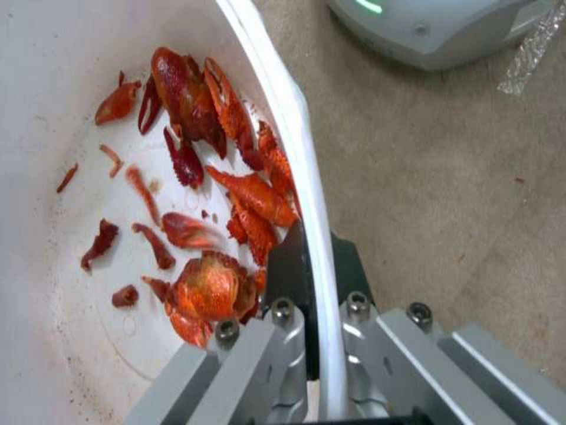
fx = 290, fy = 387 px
Quick one: depth of the spot at (x=517, y=126)?
=> The depth is 24.6 inches.
Can you tell how far the spot at (x=402, y=102) is from the camera?
=> Estimated at 28.0 inches.
Depth to the spot at (x=549, y=72), please.
=> 23.7 inches, roughly.
Estimate depth: the spot at (x=476, y=299).
=> I'd say 25.6 inches.
